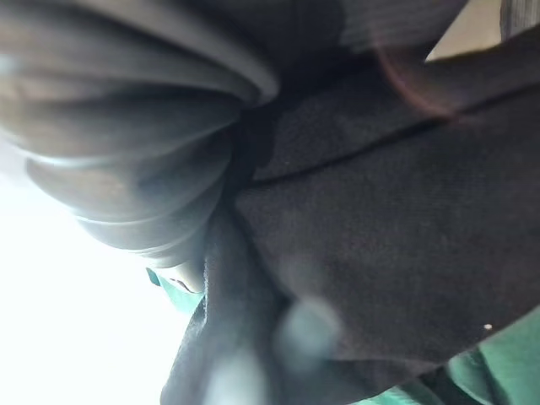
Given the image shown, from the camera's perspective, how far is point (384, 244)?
0.215ft

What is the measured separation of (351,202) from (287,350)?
0.042m

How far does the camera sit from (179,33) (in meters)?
0.038

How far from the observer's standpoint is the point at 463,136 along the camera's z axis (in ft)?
0.211

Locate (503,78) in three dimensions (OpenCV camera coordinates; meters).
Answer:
(0.059, -0.033, 0.061)

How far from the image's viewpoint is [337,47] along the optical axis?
6.0 cm

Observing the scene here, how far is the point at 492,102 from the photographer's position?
6.3 cm

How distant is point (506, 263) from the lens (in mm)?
62

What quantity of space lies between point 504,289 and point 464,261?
1.2 centimetres

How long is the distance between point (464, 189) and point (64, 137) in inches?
3.40

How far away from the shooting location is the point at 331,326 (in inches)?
2.78

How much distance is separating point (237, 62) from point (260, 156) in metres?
0.025

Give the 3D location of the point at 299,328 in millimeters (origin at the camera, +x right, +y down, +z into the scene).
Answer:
(10, 32, 70)

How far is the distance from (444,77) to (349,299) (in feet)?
0.205

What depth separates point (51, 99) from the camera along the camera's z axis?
0.128 feet

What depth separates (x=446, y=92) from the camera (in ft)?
0.211

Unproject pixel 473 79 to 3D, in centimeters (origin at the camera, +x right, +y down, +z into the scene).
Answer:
(5.3, -3.3, 6.3)

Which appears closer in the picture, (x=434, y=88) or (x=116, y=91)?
(x=116, y=91)

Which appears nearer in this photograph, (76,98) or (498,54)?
(76,98)

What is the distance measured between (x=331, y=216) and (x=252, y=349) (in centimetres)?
3.8

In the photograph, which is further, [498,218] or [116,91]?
[498,218]
